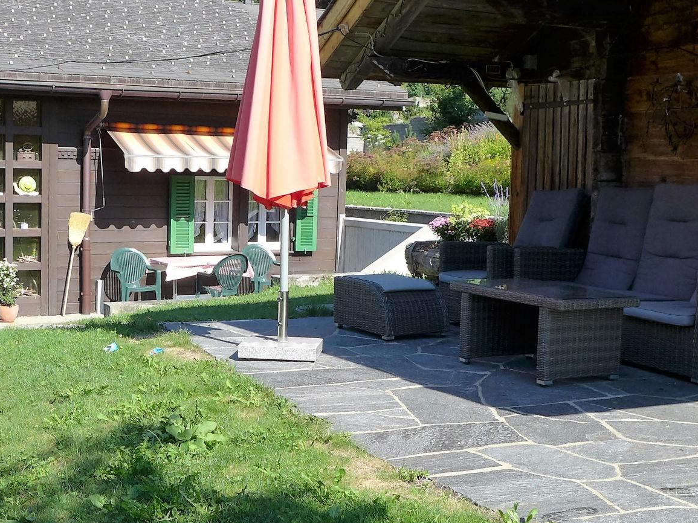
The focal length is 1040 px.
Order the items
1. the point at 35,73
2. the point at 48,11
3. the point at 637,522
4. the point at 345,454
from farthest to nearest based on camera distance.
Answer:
the point at 48,11, the point at 35,73, the point at 345,454, the point at 637,522

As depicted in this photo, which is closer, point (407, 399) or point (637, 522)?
point (637, 522)

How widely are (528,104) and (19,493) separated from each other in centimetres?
641

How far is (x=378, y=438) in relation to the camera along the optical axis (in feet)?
15.9

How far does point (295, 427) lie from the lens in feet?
16.2

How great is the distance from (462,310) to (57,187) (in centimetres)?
881

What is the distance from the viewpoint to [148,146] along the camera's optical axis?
547 inches

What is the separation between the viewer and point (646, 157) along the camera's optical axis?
8.22 m

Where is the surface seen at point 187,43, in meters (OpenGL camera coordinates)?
(-2.44, 3.29, -15.65)

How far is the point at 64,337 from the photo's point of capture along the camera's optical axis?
313 inches

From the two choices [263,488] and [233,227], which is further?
[233,227]

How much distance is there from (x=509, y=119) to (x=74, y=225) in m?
6.70

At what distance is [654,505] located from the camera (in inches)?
156

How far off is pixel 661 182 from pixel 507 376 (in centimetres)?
253

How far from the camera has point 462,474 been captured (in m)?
4.29

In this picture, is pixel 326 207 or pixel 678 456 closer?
pixel 678 456

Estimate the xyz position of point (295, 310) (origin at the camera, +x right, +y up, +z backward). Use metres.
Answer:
(-0.47, -0.43, -9.15)

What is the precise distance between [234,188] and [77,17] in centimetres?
368

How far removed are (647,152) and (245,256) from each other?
6.85 meters

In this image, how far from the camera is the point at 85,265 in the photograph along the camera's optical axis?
1411cm

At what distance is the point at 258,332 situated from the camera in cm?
776

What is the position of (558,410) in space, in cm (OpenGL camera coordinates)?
(107, -77, -542)

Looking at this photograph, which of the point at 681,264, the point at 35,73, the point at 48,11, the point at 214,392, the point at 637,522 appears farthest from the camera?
the point at 48,11
